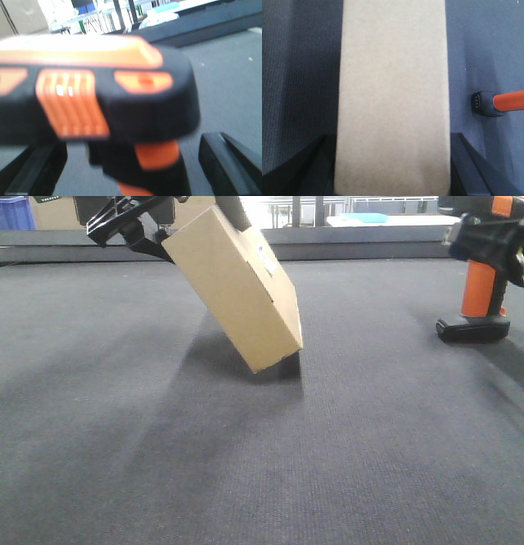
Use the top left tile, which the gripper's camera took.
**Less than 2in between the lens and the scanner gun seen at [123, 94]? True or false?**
false

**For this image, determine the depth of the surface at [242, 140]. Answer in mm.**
248mm

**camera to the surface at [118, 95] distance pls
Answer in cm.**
8.1cm

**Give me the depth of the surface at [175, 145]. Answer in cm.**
10.0cm

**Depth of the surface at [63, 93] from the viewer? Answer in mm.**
81mm

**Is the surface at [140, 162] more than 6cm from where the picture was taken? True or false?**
true

